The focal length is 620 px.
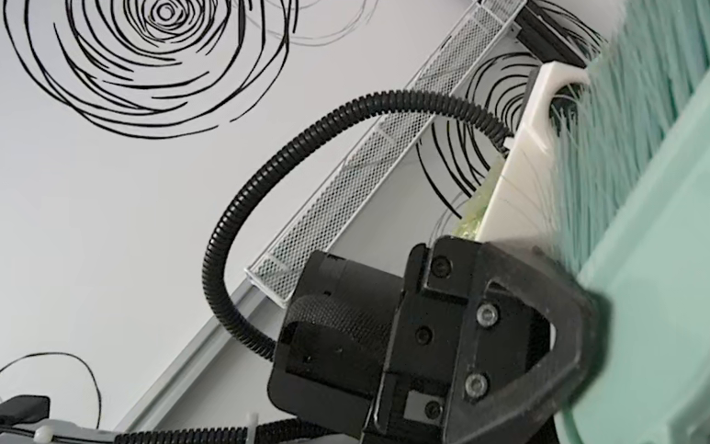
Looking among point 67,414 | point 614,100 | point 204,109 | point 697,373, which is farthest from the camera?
point 204,109

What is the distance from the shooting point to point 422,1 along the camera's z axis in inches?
32.68

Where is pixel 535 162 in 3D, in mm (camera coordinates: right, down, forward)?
(70, -21, 227)

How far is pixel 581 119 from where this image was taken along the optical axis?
0.190m

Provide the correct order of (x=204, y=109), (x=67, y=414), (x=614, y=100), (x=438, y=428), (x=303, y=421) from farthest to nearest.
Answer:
(x=204, y=109) → (x=67, y=414) → (x=303, y=421) → (x=438, y=428) → (x=614, y=100)

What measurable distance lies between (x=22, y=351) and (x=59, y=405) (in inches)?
2.44

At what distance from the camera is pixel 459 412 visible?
0.200m

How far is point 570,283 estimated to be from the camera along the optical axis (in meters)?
0.162

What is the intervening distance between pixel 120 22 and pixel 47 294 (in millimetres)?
291

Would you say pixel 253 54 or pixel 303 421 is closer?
pixel 303 421

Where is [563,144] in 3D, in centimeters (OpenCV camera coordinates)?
(7.3, -2.5, 20.3)

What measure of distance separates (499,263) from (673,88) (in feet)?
0.306

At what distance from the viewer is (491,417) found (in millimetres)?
182

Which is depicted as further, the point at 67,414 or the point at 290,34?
the point at 290,34

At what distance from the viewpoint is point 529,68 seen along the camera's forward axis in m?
0.832

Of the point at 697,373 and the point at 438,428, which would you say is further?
the point at 438,428

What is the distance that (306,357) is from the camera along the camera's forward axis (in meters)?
0.300

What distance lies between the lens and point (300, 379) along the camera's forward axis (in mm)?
304

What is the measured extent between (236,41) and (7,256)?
31.6 cm

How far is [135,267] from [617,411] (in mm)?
669

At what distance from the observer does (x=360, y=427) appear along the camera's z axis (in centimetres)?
30.3

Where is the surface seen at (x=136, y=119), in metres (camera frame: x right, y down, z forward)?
(-0.233, -0.112, 0.760)

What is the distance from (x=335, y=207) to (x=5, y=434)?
428mm
